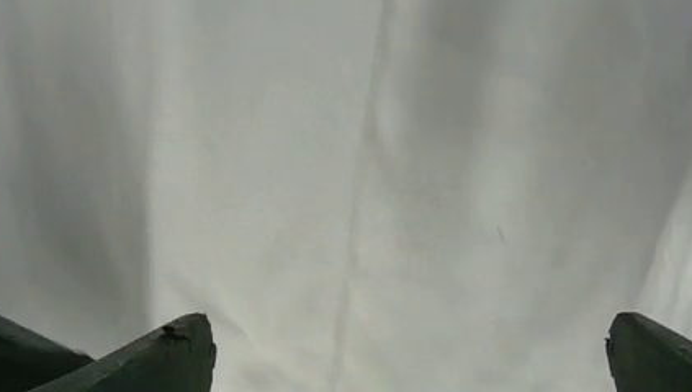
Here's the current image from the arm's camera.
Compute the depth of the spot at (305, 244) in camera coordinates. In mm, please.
265 millimetres
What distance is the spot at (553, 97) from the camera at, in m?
0.198 metres
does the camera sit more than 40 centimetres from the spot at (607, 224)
No
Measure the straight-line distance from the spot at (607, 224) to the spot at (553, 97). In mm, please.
41 millimetres
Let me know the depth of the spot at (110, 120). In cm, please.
30.0 centimetres
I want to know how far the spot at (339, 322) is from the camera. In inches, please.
10.6 inches
